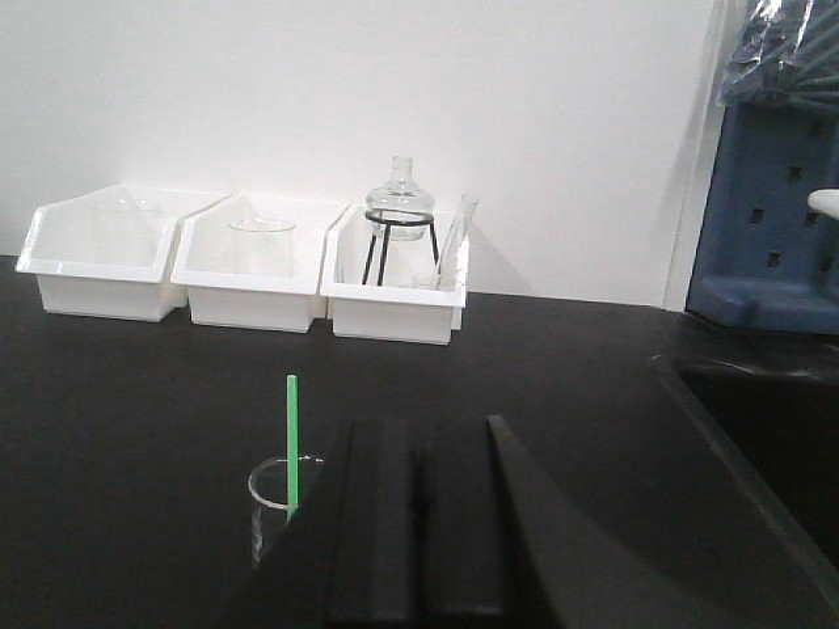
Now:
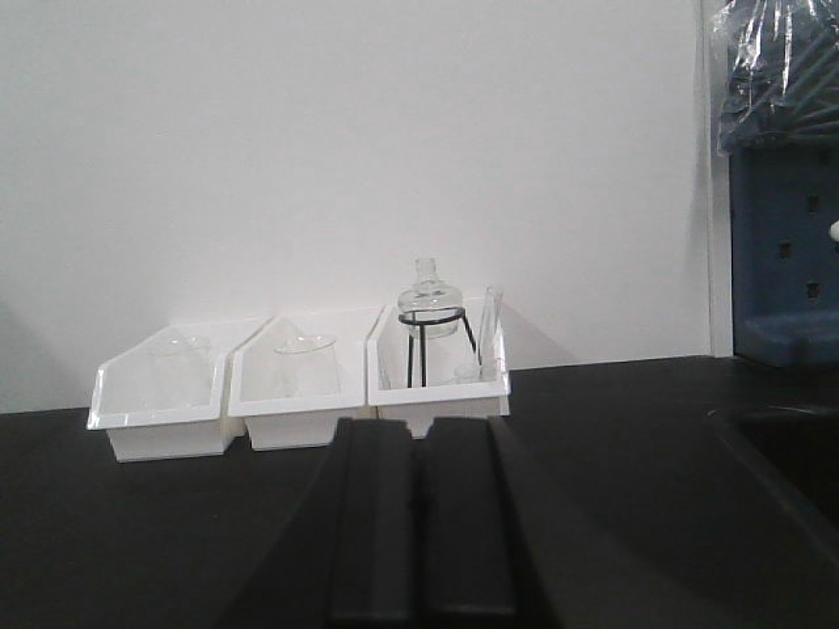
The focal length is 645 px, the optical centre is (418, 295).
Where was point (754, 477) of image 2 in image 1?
[687, 419]
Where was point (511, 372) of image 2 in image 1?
[469, 292]
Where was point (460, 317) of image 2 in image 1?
[428, 224]
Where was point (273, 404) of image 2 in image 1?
[220, 277]
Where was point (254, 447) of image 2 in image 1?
[194, 320]
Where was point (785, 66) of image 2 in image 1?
[803, 24]
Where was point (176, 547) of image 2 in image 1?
[98, 399]
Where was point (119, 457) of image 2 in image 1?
[47, 307]
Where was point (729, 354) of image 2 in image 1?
[680, 309]
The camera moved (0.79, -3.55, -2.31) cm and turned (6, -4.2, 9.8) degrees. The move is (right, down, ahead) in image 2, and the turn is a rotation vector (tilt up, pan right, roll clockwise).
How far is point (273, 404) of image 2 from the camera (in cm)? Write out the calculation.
Same point in image 1: (220, 277)
Lens distortion: small
With the camera's turn undone = (220, 277) rotated by (-6, 4.2, -9.8) degrees = (275, 374)
Shift in y = 374 - 404 = -30 px
Pixels from centre = 374 - 295 = 79 px
Depth = (focal length * move down - pixels from centre * move ahead) / shift = (645 * (-3.55) - 79 * (-2.31)) / (-30) = (-2289.75 - (-182.49)) / (-30) = -2107.26 / (-30) = 70.2 cm
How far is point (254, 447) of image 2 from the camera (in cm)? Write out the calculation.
Same point in image 1: (194, 320)
Lens distortion: small
With the camera's turn undone = (194, 320) rotated by (-6, 4.2, -9.8) degrees = (256, 420)
Shift in y = 420 - 447 = -27 px
Pixels from centre = 420 - 295 = 125 px
Depth = (focal length * move down - pixels from centre * move ahead) / shift = (645 * (-3.55) - 125 * (-2.31)) / (-27) = (-2289.75 - (-288.75)) / (-27) = -2001 / (-27) = 74.1 cm
